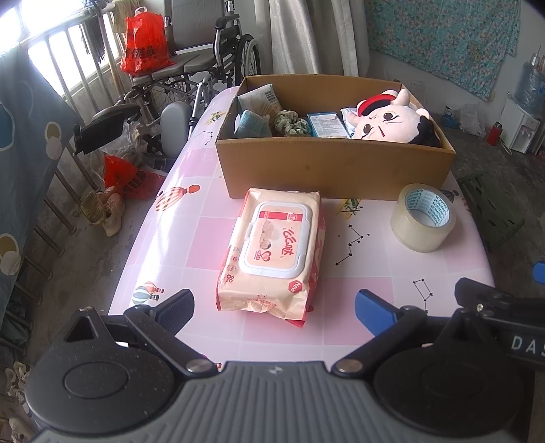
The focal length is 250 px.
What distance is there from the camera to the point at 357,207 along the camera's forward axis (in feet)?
1.320

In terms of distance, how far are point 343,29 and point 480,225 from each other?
2.842 ft

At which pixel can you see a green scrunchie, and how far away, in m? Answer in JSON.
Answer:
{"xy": [293, 124], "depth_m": 0.501}

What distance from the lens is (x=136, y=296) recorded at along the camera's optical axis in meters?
0.327

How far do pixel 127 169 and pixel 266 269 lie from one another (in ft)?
3.453

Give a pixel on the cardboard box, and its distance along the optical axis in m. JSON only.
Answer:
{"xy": [334, 170], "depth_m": 0.367}

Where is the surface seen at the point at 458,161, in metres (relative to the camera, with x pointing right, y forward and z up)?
(1.116, 1.197, 0.435)

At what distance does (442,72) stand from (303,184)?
68.07 inches

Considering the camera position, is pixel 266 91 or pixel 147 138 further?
pixel 147 138

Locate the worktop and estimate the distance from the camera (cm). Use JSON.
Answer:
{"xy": [191, 218], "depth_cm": 41.1}

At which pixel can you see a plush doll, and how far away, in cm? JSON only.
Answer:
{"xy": [392, 119], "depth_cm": 35.3}

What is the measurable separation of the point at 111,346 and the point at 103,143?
1021mm

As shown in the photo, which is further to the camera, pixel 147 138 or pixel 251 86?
pixel 147 138

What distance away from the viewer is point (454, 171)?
114.7cm

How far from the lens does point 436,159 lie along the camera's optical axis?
32.2 cm

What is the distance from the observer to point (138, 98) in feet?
3.550

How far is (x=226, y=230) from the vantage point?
0.391 meters

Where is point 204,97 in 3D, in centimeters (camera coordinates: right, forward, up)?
(-27.5, 87.6, 53.3)

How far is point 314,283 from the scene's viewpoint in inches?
11.46

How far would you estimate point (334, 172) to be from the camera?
0.368 metres

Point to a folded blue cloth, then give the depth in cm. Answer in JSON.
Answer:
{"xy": [254, 123], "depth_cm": 40.0}

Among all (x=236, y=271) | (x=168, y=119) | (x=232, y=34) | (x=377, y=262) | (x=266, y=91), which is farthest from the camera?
(x=232, y=34)
